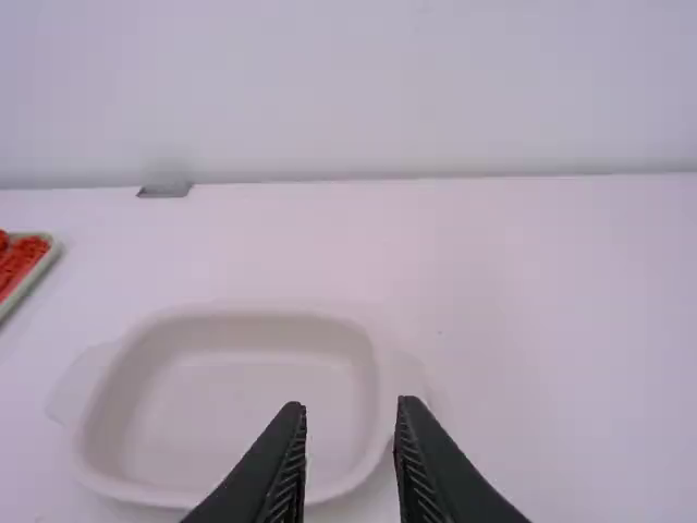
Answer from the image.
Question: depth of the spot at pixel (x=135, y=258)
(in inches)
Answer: 17.3 inches from the camera.

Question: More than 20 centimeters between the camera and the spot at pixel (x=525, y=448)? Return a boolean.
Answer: true

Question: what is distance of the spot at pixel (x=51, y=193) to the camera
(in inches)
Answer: I'd estimate 21.6 inches.

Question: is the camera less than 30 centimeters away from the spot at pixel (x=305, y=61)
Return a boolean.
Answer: false

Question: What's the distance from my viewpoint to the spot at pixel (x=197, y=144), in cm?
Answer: 54.1 centimeters from the camera.

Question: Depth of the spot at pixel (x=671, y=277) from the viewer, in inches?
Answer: About 15.8 inches from the camera.

